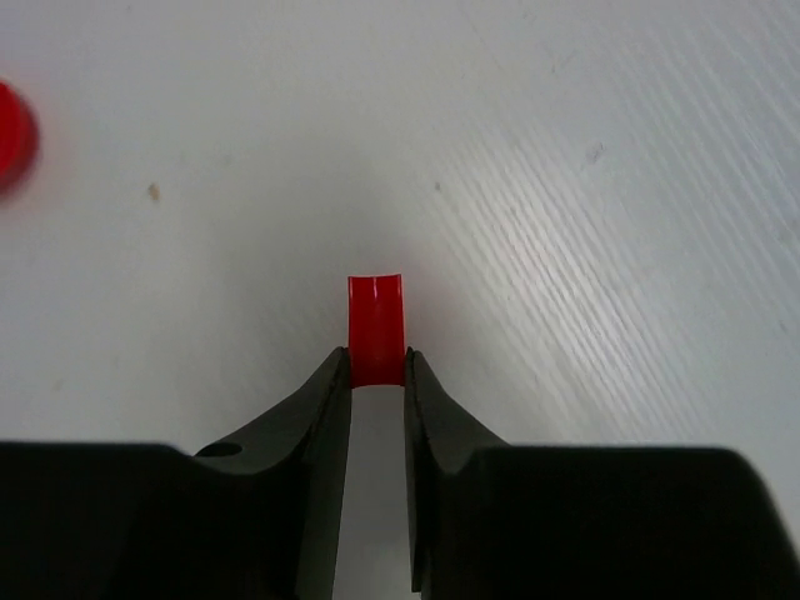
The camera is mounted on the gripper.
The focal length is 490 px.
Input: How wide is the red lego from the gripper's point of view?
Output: It measures about 0.7 in.
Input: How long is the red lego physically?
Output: That's around 1.3 in.
